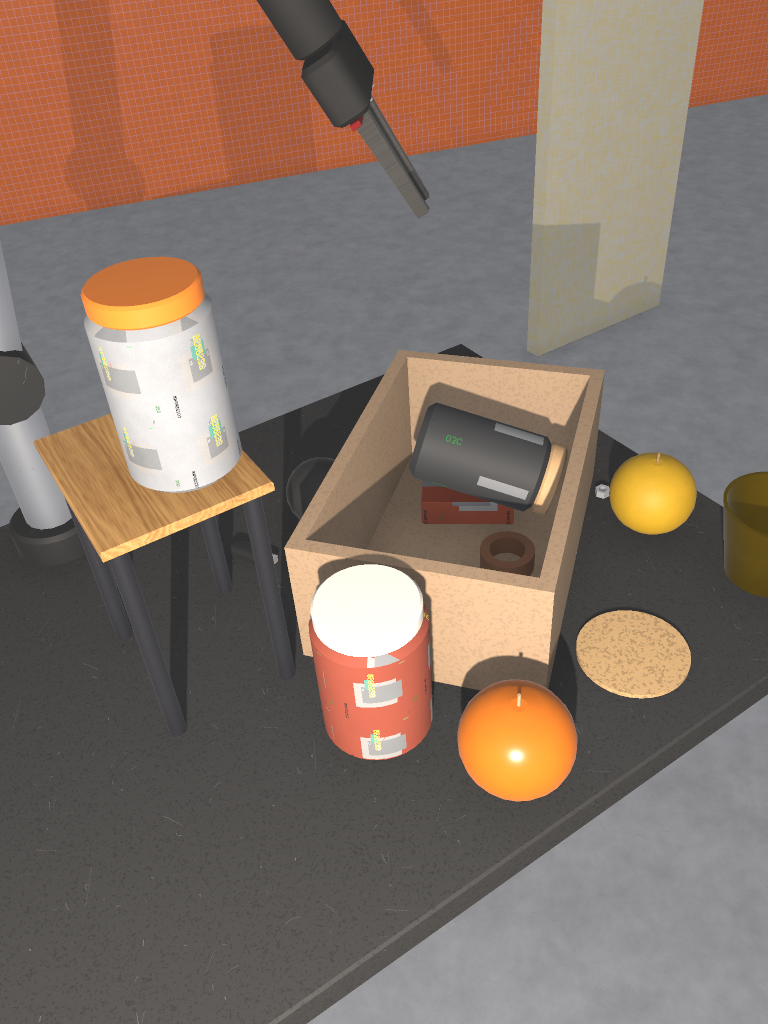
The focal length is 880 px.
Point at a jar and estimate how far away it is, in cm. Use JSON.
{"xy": [372, 660], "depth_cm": 57.9}
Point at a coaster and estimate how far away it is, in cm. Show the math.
Location: (633, 654)
Opposite edges: (576, 654), (690, 654)
Span in the image = 690 - 576 = 114 px
Physical span ≈ 9.0 cm
Depth = focal length · physical span / span in the image = 880 · 9.0 / 114 = 69.5 cm
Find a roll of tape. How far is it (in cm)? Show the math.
Location: (508, 546)
Opposite edges: (480, 547), (534, 556)
Span in the image = √((534 - 480)² + (556 - 547)²) = 55 px
Physical span ≈ 4.8 cm
Depth = focal length · physical span / span in the image = 880 · 4.8 / 55 = 76.8 cm
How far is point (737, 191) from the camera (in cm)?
321.6
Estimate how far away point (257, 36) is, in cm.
330.0
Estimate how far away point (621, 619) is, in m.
0.737
